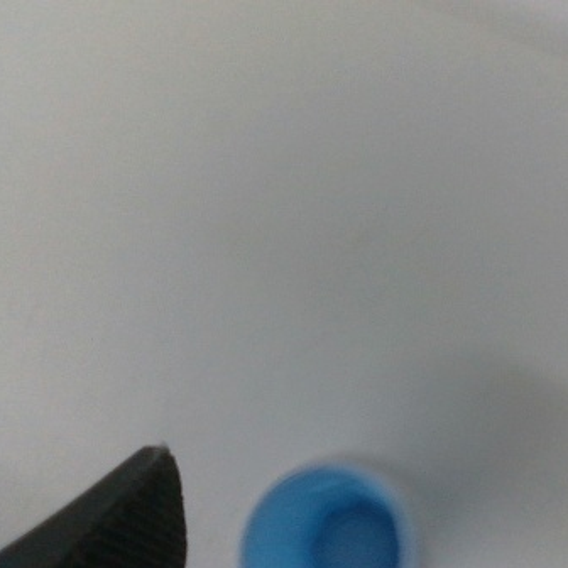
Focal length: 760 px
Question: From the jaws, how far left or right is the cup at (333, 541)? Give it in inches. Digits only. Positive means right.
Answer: -0.9

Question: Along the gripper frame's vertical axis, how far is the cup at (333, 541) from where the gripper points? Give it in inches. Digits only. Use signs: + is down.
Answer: 6.3

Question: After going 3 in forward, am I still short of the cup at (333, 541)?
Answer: Yep

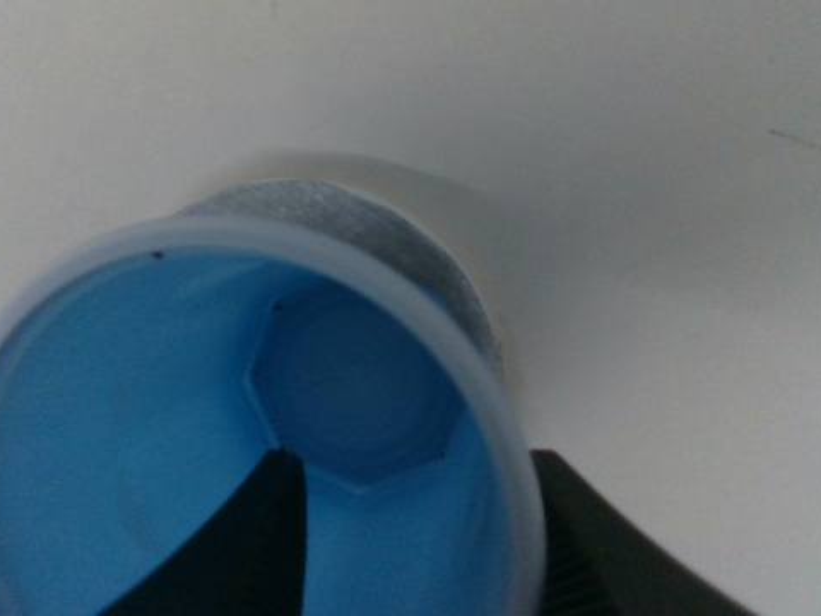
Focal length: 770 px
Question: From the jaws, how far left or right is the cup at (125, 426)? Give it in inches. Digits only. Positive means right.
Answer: -1.9

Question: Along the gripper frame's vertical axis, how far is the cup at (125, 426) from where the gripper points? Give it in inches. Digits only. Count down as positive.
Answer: -0.2

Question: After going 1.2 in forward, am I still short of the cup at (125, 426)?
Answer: Nope

